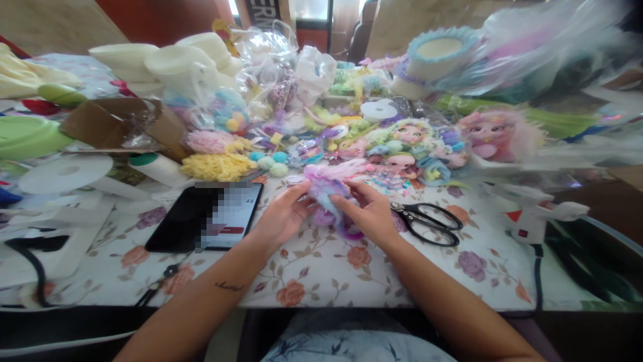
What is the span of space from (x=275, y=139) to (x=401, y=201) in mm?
338

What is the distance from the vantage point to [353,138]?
0.368 m

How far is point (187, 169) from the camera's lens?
0.283 m

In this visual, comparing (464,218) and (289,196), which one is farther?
(464,218)

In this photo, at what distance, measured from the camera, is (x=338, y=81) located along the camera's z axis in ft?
1.745

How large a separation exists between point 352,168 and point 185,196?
320 millimetres

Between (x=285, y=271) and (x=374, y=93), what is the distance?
1.983ft

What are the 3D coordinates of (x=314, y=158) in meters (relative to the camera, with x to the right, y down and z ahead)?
(-0.022, -0.072, 0.355)

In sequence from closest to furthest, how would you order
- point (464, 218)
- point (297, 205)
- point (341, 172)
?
point (341, 172), point (297, 205), point (464, 218)

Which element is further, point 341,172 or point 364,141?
point 364,141

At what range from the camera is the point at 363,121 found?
379 mm

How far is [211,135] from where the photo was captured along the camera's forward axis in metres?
0.291

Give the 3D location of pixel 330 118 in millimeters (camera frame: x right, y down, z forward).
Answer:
(14, -210, 389)

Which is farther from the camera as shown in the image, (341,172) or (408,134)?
(408,134)

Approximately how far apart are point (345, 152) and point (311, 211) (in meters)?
0.195

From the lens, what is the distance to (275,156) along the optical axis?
34.5 centimetres

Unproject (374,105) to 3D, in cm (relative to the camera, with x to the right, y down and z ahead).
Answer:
(12.4, -25.5, 39.3)

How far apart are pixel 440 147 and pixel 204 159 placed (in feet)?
1.466

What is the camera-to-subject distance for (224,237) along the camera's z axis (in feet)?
0.843

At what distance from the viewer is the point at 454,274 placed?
0.248 metres

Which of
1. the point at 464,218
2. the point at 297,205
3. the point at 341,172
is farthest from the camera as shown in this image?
the point at 464,218

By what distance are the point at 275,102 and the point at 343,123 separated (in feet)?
0.688

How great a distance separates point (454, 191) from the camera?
0.351 metres
